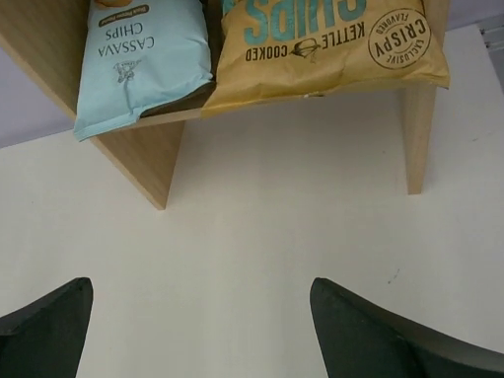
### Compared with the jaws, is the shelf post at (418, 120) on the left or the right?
right

